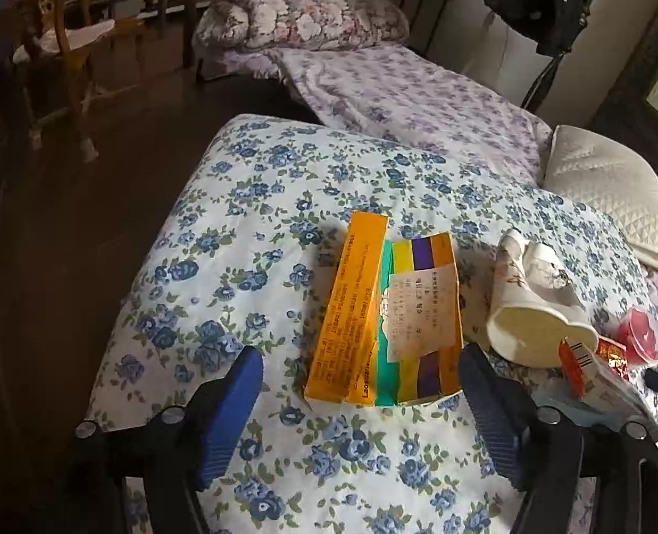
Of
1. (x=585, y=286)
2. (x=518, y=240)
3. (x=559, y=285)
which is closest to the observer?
(x=559, y=285)

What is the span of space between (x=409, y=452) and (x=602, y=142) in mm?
1050

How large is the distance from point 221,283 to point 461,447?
159 millimetres

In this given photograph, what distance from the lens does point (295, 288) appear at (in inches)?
7.30

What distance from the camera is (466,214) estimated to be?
0.252m

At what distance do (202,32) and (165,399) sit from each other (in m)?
1.319

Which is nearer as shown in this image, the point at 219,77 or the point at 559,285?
the point at 559,285

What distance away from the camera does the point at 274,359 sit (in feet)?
0.522

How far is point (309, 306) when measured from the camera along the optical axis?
18.0 centimetres

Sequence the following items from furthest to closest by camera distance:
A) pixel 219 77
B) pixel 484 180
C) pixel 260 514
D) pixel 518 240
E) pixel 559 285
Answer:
pixel 219 77 → pixel 484 180 → pixel 518 240 → pixel 559 285 → pixel 260 514

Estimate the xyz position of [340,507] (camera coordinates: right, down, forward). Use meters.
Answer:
(0.002, 0.109, 0.120)

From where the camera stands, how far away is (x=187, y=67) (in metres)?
1.444

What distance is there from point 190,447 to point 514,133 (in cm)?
110.9

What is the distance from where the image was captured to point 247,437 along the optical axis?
134 millimetres

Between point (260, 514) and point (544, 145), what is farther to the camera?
point (544, 145)

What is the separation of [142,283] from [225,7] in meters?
1.138

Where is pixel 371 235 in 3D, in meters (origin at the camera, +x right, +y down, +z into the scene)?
(0.024, -0.018, 0.181)

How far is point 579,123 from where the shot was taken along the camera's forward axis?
0.927 metres

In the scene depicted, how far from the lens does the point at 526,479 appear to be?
5.1cm

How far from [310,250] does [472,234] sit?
129 mm

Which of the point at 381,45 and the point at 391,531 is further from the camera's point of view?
the point at 381,45

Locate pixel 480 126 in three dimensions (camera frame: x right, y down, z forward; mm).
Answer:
(439, -419, 828)

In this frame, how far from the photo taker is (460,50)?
48.08 inches
